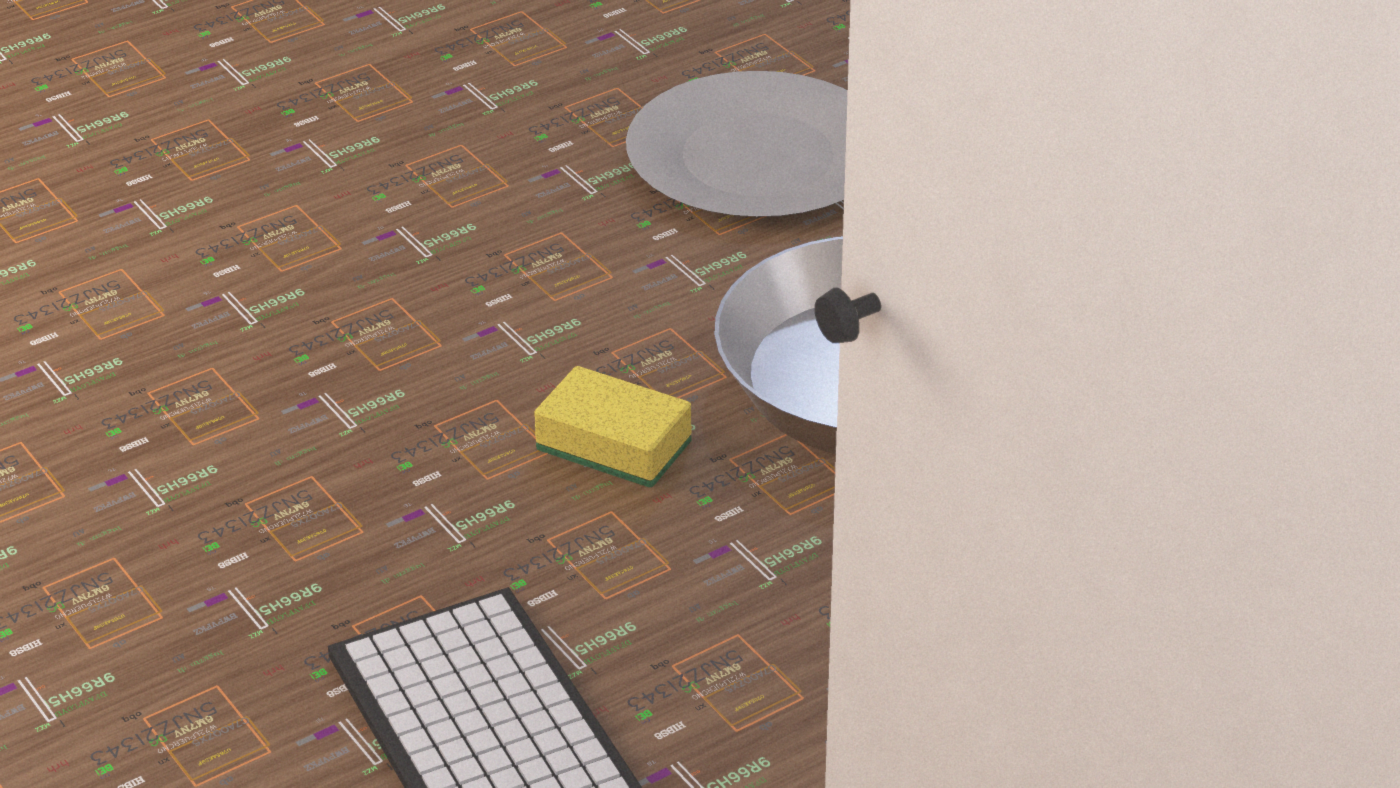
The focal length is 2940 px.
The plate seen at 745,143 appears at a camera distance of 2.4 m.
From where the picture was taken, the sponge seen at 613,426 is about 2.1 m away.
The camera sees pixel 559,125 at a depth of 2.5 m.
From the look of it, pixel 514,369 is 2.2 m from the camera.
From the look of it, pixel 498,715 is 1.9 m from the camera.
Pixel 673,164 sits 2.4 m from the camera.
